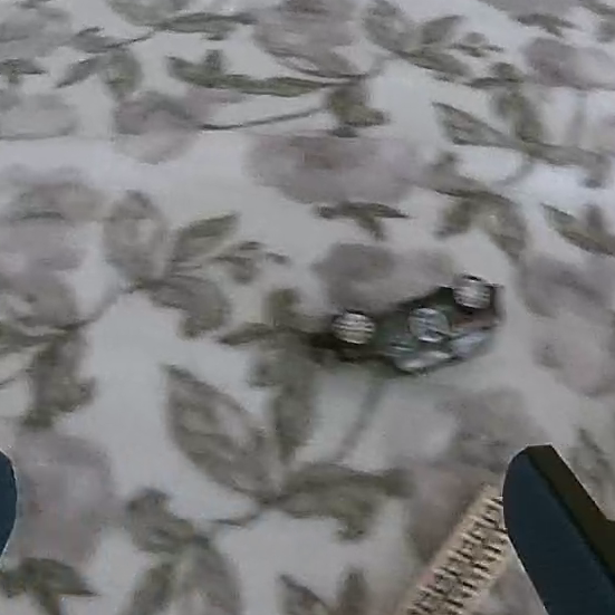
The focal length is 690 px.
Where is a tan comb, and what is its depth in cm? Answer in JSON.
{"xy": [443, 602], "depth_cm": 19.4}
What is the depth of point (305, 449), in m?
0.24
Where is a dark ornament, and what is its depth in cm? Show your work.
Position in the image: (415, 330)
Opposite edges: (401, 301), (423, 373)
Apparent size = sqrt((423 - 401)^2 + (373 - 301)^2) = 75 px
True size ≈ 2.7 cm
Distance from the camera = focal length * true size / apparent size = 690 * 2.7 / 75 = 24.8 cm
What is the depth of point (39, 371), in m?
0.26
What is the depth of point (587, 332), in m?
0.26
